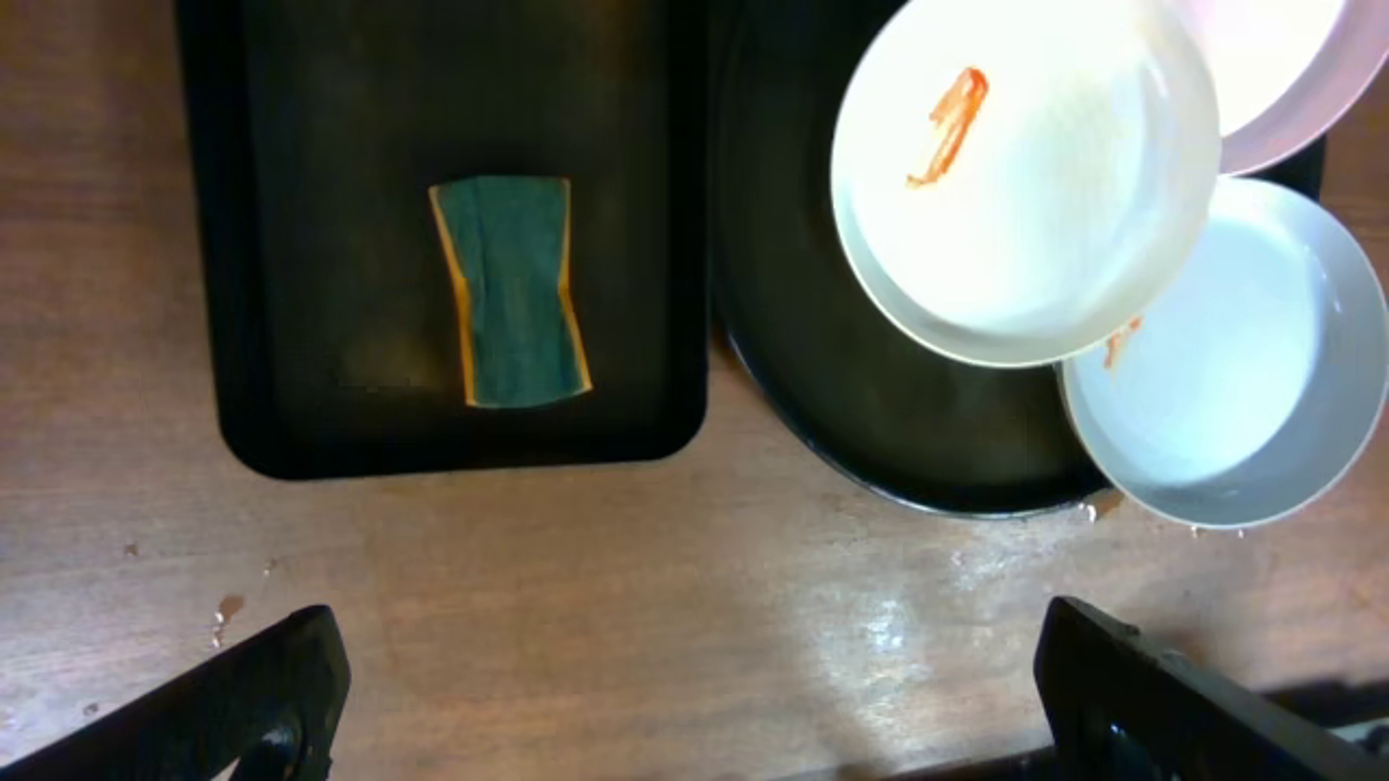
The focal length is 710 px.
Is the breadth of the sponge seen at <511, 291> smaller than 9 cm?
Yes.
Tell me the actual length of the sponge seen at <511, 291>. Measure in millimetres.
Around 91 mm.
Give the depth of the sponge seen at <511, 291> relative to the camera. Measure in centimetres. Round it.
Around 28 cm.
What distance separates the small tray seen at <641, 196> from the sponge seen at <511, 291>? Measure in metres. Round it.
Around 0.08 m.
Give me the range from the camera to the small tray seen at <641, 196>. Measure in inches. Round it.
Around 12 in.
